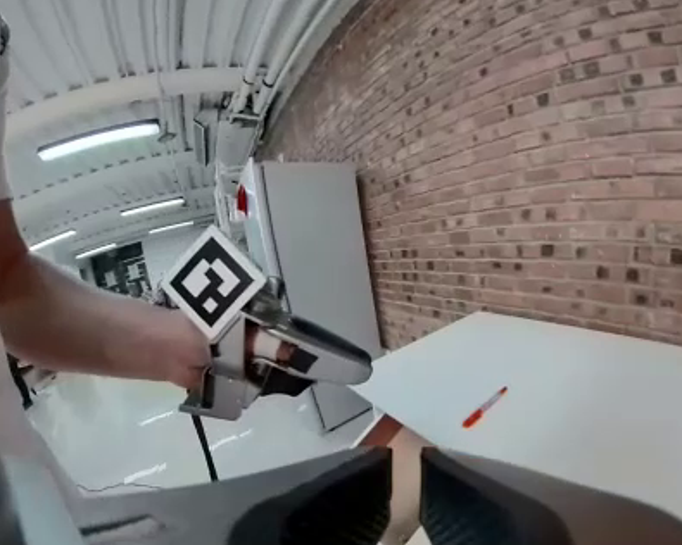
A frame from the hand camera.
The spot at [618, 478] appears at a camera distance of 14.4 cm.
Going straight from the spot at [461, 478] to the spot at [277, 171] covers 139.8 cm.
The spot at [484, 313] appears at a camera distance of 86.9 cm.
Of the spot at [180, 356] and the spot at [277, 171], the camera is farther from the spot at [277, 171].
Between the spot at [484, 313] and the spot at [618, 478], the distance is 75.8 cm.
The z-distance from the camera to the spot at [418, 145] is 110.3 cm.
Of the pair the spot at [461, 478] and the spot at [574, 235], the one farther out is the spot at [574, 235].
